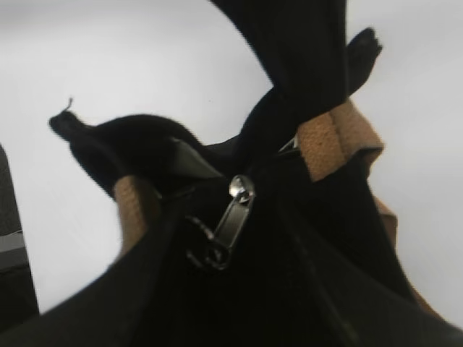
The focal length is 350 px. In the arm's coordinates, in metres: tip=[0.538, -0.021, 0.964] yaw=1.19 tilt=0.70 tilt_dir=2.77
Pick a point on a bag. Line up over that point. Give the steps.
Bag: at (296, 281)
Spot straight below the gripper: (227, 249)
Offset right in the image ≈ 0.017 m
Offset up in the image ≈ -0.014 m
Image right, in the arm's axes = (cos(yaw), sin(yaw)) = (cos(1.19), sin(1.19)) = (0.372, 0.928)
Image up, in the arm's axes = (-sin(yaw), cos(yaw)) = (-0.928, 0.372)
Move = offset right × image right + offset up × image up = 0.017 × (0.372, 0.928) + (-0.014) × (-0.928, 0.372) = (0.019, 0.011) m
New position = tip + move = (0.538, -0.021) + (0.019, 0.011) = (0.557, -0.010) m
Distance to move = √(0.019² + 0.011²) = 0.022 m
Lined up before moving (within 0.02 m)? 0.022 ≥ 0.02, so no
